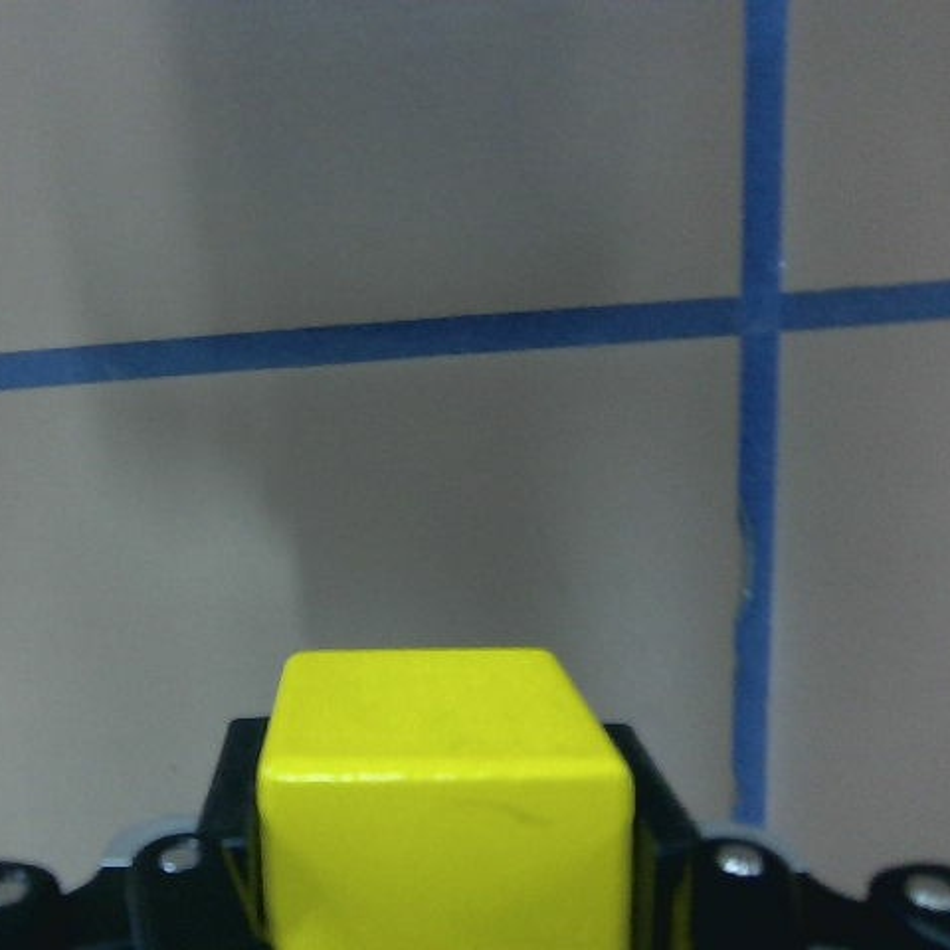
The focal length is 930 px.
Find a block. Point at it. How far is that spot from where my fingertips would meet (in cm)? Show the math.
Where the fingertips would meet: pixel (417, 698), depth ≈ 15.9 cm
Block: pixel (446, 792), depth ≈ 12.6 cm
Ahead = object depth − fingertip depth = 12.6 − 15.9 = -3.3 cm
Right of the fingertips ≈ 0.2 cm
Down from the fingertips ≈ 0.5 cm
Total distance = √(ahead² + right² + down²) = √((-3.3)² + 0.2² + 0.5²) = 3.3 cm
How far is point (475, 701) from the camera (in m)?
0.145
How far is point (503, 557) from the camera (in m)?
0.256
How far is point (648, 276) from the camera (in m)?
0.240
